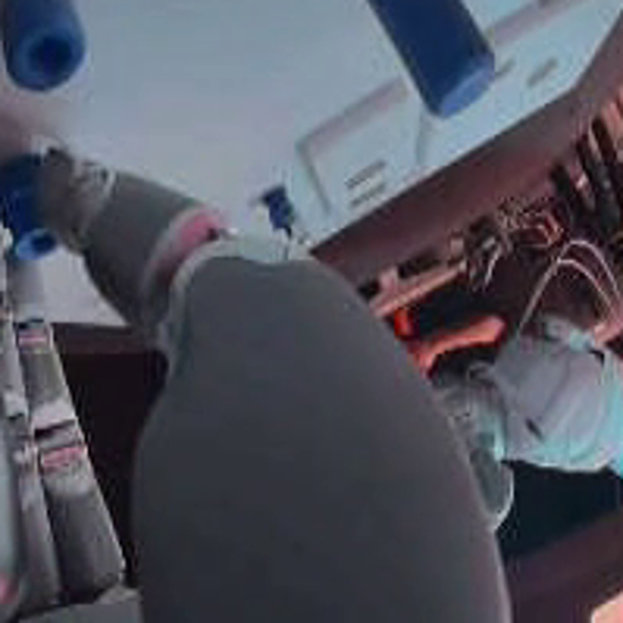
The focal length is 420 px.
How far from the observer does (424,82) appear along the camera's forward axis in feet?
0.280

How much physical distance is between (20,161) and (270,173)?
0.122 m

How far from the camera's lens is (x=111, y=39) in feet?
0.268

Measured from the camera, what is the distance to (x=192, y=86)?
114 millimetres

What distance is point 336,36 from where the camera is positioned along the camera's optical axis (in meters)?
0.126

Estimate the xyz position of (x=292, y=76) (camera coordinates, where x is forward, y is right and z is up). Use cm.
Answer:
(13.7, -0.3, 6.2)

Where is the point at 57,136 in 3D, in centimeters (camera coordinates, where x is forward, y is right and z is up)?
(10.0, -6.8, 4.2)

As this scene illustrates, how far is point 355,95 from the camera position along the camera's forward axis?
0.566ft

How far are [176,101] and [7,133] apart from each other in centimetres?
5.0

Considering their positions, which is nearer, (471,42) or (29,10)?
(29,10)

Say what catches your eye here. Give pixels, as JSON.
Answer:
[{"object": "small peg", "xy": [29, 195]}]

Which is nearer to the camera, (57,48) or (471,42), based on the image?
(57,48)

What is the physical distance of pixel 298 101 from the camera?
0.507 ft

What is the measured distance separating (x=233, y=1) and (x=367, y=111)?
0.103 m

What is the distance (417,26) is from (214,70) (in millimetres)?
58

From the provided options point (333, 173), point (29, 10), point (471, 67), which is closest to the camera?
point (29, 10)

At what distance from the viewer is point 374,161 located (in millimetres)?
233

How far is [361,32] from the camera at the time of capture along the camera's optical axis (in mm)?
131
